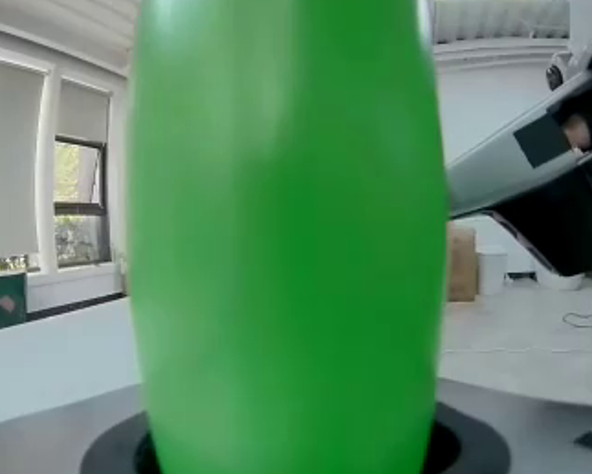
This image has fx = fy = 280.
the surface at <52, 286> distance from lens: 2.1 meters
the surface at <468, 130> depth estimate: 2.7 meters
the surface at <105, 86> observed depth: 2.6 meters
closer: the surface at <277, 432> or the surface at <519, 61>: The surface at <277, 432>
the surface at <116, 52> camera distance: 2.4 meters
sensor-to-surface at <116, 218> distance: 2.9 meters
